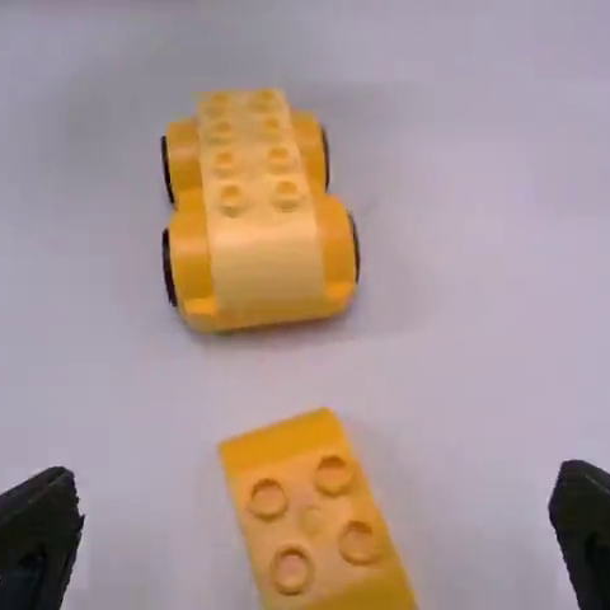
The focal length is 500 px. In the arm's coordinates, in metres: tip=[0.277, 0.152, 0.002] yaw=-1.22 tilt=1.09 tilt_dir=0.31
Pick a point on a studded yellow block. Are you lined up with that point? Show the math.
Studded yellow block: at (322, 552)
Going straight down, the gripper lands at: (310, 525)
Gap right in the image: about 0.002 m
Gap up in the image: about -0.005 m
Image right, in the arm's axes = (cos(yaw), sin(yaw)) = (cos(-1.22), sin(-1.22)) = (0.344, -0.939)
Image up, in the arm's axes = (-sin(yaw), cos(yaw)) = (0.939, 0.344)
Move = gap right * image right + gap up * image up = 0.002 * (0.344, -0.939) + (-0.005) * (0.939, 0.344) = (-0.004, -0.004) m
New position = tip + move = (0.277, 0.152) + (-0.004, -0.004) = (0.273, 0.148) m
Distance to move = sqrt((-0.004)^2 + (-0.004)^2) = 0.006 m
Lined up (within 0.02 m)? 0.006 < 0.02, so yes
